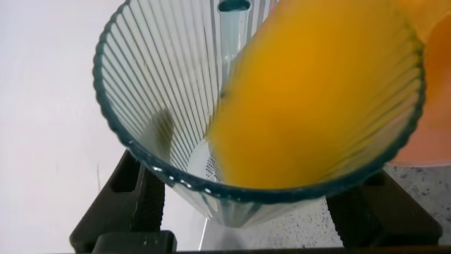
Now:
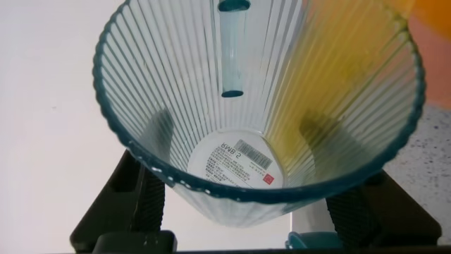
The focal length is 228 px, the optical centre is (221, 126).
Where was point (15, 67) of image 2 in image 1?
out of view
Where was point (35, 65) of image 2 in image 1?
out of view
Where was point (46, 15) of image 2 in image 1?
out of view
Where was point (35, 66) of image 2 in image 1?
out of view
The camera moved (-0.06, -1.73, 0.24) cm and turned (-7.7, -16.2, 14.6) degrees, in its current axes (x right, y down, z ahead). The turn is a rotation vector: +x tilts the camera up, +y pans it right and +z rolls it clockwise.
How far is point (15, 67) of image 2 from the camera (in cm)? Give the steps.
Match in image 1: out of view, so can't triangulate
Estimated depth ≈ 29.9 cm
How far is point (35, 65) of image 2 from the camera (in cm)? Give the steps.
Match in image 1: out of view, so can't triangulate
Estimated depth ≈ 29.9 cm
